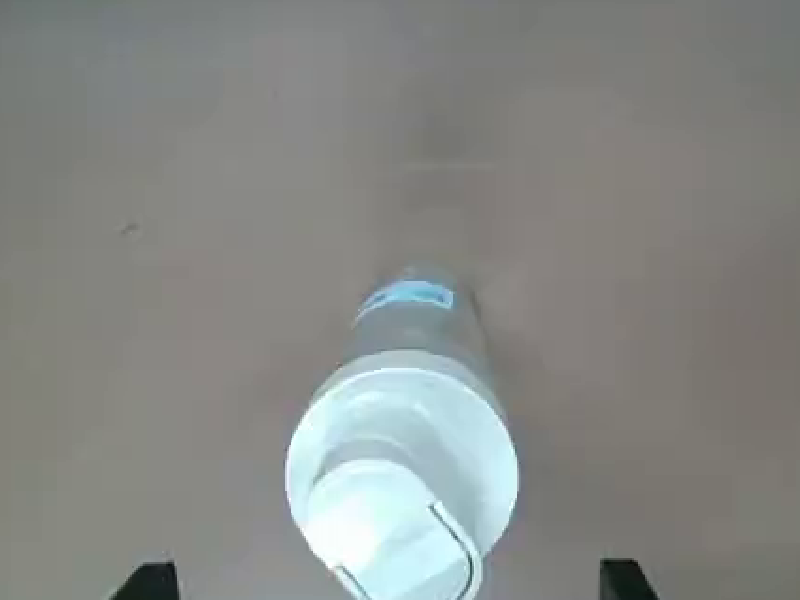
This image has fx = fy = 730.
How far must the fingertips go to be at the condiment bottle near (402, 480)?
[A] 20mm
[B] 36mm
A
